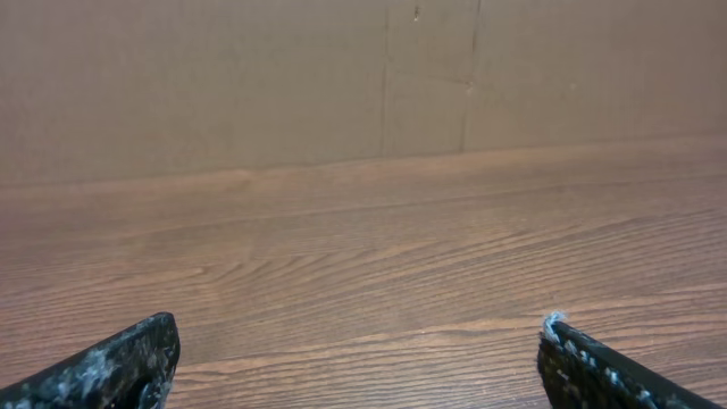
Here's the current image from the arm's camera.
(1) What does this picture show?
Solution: It shows an empty wood-grain surface in front of a brown cardboard-like panel, with two dark gripper fingers at the bottom corners.
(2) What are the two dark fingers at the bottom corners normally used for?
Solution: Gripping and picking up objects.
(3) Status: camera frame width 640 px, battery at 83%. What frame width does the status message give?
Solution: 640 px
(4) Let me know the depth of the brown cardboard wall at (340, 78).
Solution: 56.8 cm.
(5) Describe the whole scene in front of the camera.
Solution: A bare wooden surface with visible grain fills most of the view, and a plain brown panel that looks like cardboard stands behind it. Two dark gripper fingertips with pale, worn-looking patches poke in at the lower left and lower right corners. Nothing is being held between them.
(6) Okay, the surface at (658, 386) versus the surface at (443, 218): which one's closer to the camera?
Solution: The surface at (658, 386).
(7) Find the distance between the brown cardboard wall at (340, 78) and the surface at (319, 293).
Solution: 35.3 cm.
